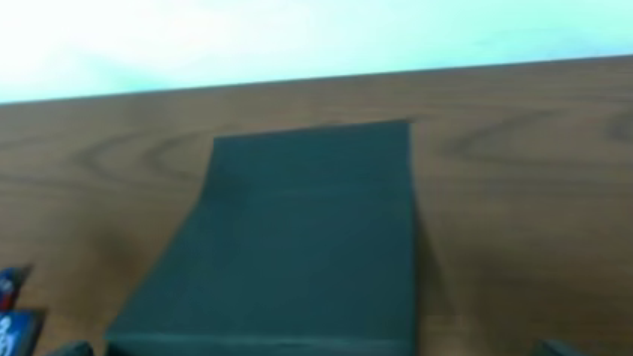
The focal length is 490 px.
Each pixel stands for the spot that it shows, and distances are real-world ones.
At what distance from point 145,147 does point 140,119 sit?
49mm

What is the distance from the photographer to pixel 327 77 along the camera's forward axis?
0.539m

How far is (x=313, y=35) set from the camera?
52.2cm

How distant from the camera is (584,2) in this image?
18.16 inches

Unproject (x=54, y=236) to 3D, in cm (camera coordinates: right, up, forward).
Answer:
(-26.5, -6.0, 48.4)

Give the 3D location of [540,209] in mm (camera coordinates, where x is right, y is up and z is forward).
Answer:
(178, -25, 391)

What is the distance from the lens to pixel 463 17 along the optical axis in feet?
1.596

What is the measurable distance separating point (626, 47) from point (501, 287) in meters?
0.295

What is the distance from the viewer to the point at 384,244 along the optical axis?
35.7 centimetres

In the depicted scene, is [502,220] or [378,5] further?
[378,5]

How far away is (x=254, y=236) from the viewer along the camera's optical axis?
0.395 m

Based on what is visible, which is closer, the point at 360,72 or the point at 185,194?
the point at 185,194

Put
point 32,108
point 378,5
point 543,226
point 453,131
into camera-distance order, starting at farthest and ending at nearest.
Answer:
point 32,108 > point 378,5 > point 453,131 > point 543,226

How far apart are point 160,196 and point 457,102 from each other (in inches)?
12.07

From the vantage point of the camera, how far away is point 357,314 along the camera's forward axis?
0.969ft

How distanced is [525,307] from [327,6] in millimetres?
334

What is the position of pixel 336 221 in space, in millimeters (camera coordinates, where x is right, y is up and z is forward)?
(16, -36, 397)

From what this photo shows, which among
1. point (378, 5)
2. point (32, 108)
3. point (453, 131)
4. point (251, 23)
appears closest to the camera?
point (453, 131)

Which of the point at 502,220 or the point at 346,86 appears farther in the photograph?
the point at 346,86

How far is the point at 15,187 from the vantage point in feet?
1.776

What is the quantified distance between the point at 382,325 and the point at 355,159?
0.203 m

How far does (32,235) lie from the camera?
49.3 cm
